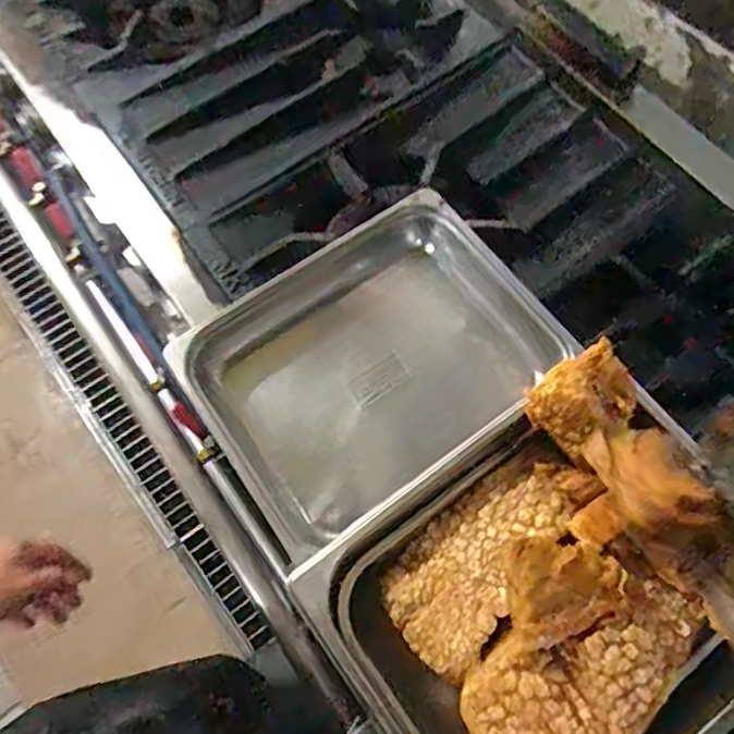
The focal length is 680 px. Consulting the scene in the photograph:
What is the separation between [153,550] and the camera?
1421 millimetres

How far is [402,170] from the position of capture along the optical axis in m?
0.81

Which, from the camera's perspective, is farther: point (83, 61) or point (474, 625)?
point (83, 61)

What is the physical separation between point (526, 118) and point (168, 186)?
0.44 meters

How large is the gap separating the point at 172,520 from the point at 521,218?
3.333 feet

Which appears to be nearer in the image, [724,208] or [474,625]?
[474,625]

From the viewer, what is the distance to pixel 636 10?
101.3 cm

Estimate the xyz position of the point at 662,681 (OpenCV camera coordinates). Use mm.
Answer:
(208, 221, 477)

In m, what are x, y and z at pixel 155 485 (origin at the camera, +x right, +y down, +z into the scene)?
(-0.466, 0.260, 1.489)

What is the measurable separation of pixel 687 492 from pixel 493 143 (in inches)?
20.58

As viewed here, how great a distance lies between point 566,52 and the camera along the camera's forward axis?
2.754ft

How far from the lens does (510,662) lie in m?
0.49

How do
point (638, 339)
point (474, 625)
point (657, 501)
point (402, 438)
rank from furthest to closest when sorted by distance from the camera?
point (638, 339), point (402, 438), point (474, 625), point (657, 501)

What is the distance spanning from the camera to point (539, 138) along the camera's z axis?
817 millimetres

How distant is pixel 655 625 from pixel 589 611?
0.06 m

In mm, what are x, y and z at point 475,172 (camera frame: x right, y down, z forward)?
(129, -232, 807)

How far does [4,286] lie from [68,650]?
2.909ft

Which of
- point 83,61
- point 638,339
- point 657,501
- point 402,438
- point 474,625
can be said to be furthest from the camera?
point 83,61

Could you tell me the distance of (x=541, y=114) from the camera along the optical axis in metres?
0.83

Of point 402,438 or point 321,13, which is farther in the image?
point 321,13

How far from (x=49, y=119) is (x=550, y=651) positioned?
883 mm

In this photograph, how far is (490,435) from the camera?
546 millimetres

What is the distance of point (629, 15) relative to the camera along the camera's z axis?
1.02 metres
